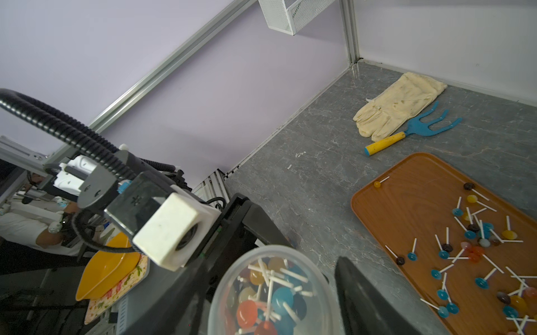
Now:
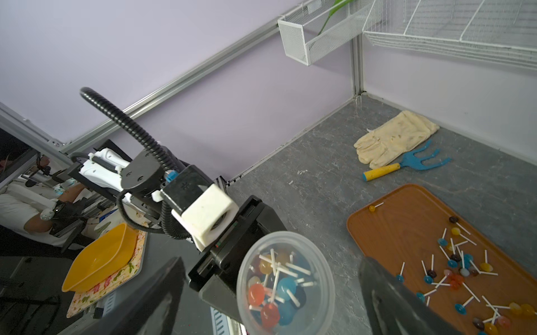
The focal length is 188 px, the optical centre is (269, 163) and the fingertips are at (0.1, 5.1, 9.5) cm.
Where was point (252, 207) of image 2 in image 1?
[238, 207]
